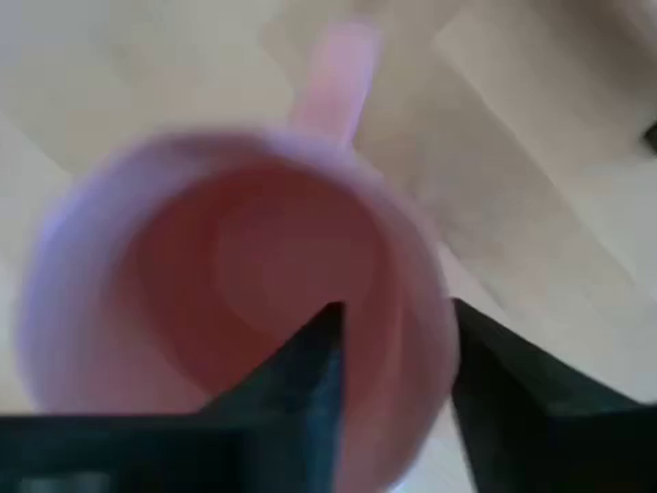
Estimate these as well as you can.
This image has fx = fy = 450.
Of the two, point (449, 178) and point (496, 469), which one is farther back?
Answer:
Point (449, 178).
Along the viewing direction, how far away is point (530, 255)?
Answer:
About 0.176 metres.
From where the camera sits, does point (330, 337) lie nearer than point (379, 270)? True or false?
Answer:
True.
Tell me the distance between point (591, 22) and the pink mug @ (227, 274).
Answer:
About 0.167 metres.
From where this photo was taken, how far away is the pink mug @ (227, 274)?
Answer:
About 0.177 metres.
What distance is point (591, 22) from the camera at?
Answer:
About 0.160 metres.
